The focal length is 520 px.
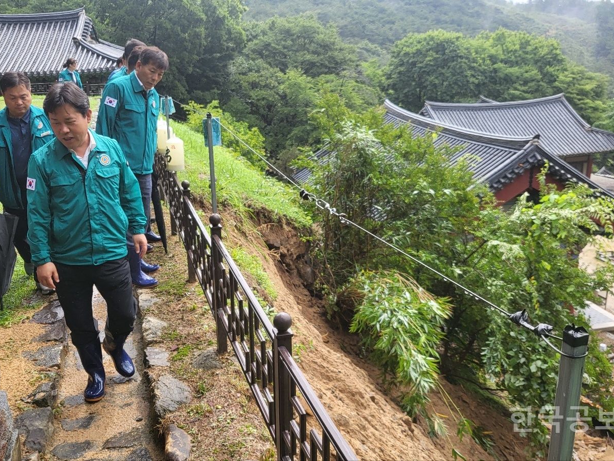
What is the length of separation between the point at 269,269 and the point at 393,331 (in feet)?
6.73

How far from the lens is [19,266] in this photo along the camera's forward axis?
5557 millimetres

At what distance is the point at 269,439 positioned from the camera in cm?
312

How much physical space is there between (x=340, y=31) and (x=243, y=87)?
46253 mm

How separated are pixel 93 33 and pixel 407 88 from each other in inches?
787

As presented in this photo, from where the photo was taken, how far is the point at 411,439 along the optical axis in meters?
4.99

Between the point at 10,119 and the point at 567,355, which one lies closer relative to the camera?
the point at 567,355

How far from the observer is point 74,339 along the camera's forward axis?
3251 mm

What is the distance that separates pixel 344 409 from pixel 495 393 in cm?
474

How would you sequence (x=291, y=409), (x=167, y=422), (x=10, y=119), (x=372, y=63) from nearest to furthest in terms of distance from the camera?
(x=291, y=409)
(x=167, y=422)
(x=10, y=119)
(x=372, y=63)

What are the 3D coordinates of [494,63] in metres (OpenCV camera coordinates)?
(12.98, -11.60, 36.73)

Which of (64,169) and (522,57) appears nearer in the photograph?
(64,169)

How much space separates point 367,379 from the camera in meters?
5.94

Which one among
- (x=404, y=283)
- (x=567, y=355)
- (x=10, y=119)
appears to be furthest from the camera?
(x=404, y=283)

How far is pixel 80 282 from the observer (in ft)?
10.2

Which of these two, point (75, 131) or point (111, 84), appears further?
point (111, 84)

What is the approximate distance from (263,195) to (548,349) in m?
4.82

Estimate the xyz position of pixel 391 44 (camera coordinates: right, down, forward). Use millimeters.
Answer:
(10477, -23092, 65012)

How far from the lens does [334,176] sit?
7.57m

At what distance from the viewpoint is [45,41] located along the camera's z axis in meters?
21.8

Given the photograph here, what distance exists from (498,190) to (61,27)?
1976cm

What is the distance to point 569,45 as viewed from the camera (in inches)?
2782

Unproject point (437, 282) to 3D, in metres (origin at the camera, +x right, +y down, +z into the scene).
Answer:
(1.89, 0.76, 7.66)
